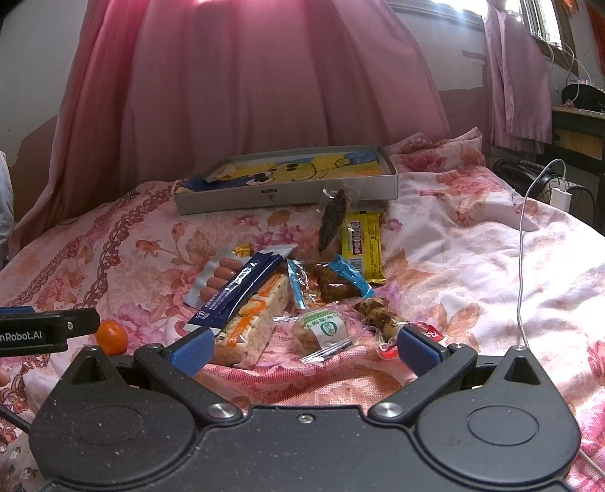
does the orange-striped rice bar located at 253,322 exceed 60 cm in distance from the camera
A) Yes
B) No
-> B
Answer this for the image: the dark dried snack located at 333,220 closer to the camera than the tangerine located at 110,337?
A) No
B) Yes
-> A
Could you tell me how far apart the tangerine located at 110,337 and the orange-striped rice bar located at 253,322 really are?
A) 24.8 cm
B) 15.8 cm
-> B
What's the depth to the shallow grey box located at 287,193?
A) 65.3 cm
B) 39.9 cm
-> B
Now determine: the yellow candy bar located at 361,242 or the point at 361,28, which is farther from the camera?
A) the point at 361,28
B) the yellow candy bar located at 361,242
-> A
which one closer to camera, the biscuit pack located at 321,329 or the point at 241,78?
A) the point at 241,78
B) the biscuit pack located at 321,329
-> B
